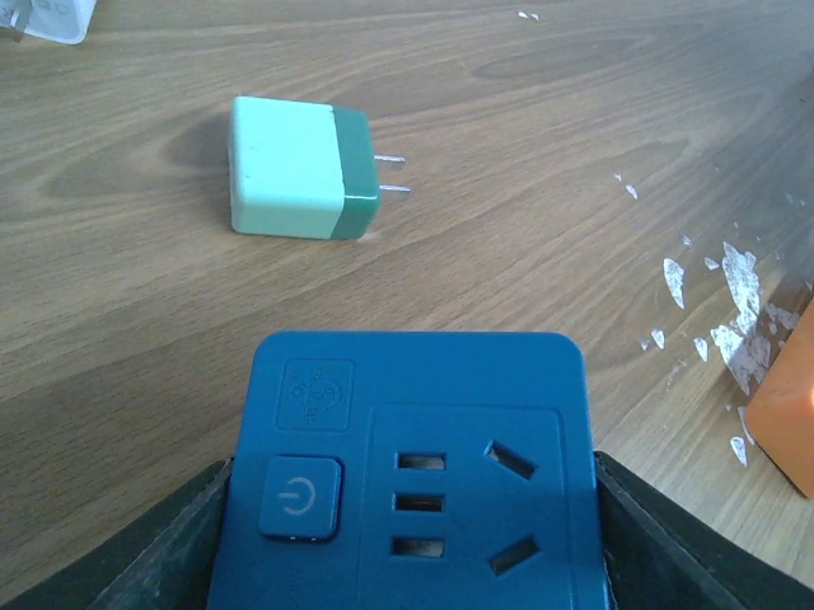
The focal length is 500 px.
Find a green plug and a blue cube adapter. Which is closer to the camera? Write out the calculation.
Green plug: at (303, 162), depth ≈ 15.4 cm
Blue cube adapter: at (413, 469), depth ≈ 8.0 cm
Comparison: 8.0 < 15.4
Closer to the camera: blue cube adapter
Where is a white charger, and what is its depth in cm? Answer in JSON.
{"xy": [52, 22], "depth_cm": 16.0}
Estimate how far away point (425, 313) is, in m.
0.181
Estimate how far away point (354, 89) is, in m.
0.212
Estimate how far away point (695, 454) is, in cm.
20.6
